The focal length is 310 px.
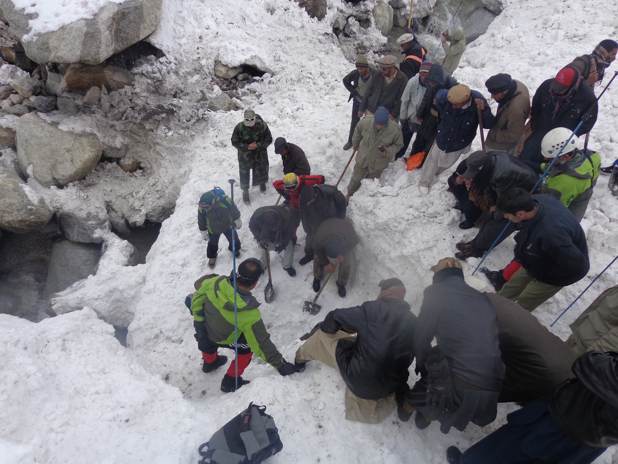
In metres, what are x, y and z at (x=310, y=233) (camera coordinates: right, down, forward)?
(0.03, 0.03, 5.39)

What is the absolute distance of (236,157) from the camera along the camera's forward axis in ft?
24.2

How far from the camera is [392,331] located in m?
2.83

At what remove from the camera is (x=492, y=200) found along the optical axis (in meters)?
4.07

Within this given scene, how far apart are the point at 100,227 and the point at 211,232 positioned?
3.27 metres

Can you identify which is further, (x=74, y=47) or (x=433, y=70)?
(x=74, y=47)

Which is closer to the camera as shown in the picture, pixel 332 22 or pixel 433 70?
pixel 433 70

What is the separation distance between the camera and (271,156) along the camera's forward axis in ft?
23.5

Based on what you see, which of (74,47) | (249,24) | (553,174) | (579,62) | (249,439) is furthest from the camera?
(249,24)

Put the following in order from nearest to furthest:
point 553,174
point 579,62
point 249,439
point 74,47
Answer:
point 249,439 → point 553,174 → point 579,62 → point 74,47

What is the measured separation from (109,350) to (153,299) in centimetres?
169

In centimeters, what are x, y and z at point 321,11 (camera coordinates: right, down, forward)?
(41, -700, 970)

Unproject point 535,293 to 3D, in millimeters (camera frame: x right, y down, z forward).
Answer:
(2577, 700, 3479)

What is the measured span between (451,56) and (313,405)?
7355mm

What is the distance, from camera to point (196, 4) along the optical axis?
8.48m

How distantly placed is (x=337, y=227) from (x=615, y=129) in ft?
16.1

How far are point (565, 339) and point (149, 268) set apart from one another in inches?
261

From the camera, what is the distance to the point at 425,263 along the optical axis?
471cm

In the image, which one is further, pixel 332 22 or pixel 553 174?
pixel 332 22

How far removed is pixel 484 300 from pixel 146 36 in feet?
30.8

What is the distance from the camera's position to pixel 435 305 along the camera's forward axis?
2688mm

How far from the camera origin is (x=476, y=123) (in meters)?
4.34

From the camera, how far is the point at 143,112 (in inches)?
307
